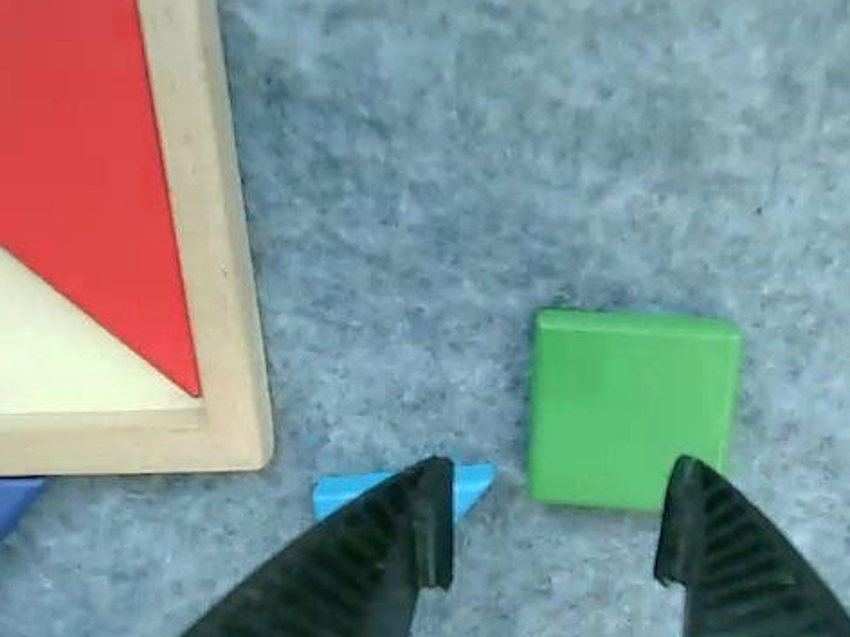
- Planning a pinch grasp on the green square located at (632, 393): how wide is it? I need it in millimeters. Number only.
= 35
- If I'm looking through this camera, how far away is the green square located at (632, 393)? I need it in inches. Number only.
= 5.5
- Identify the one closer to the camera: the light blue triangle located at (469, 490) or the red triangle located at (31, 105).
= red triangle
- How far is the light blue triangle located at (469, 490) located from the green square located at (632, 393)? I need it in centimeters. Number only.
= 3.8
